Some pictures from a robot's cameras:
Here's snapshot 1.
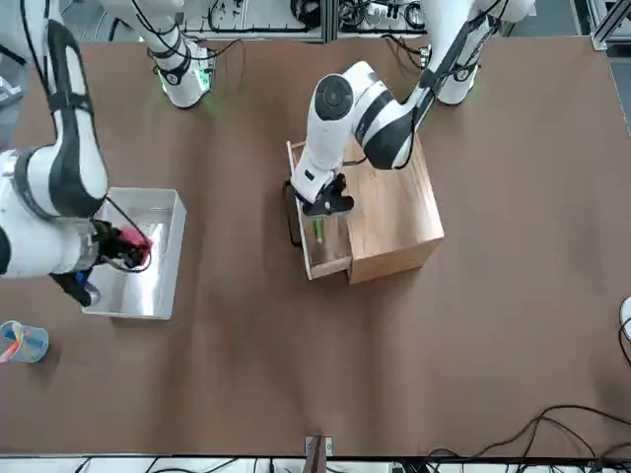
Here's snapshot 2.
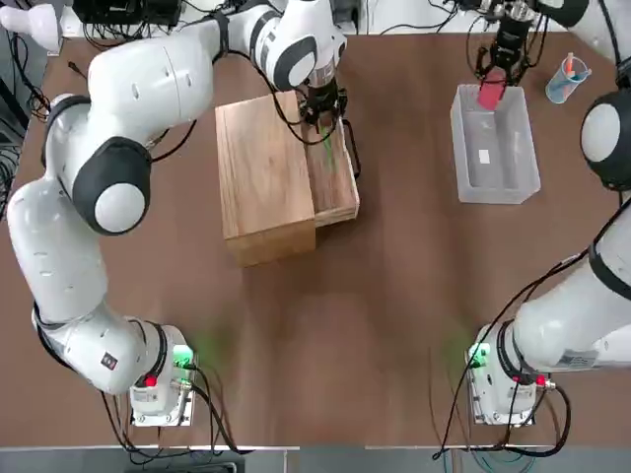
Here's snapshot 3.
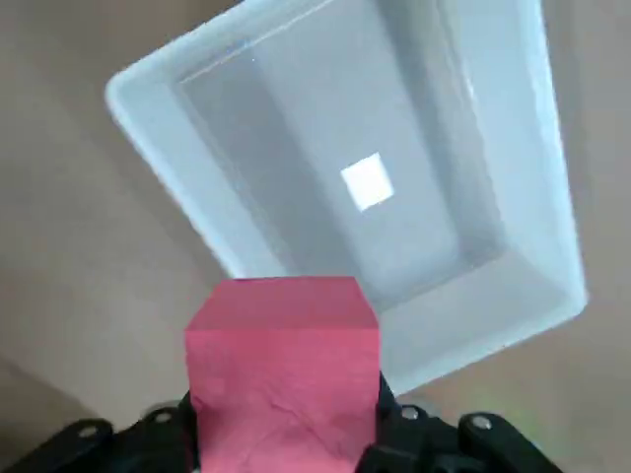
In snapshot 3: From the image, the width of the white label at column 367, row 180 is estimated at 3.8 centimeters.
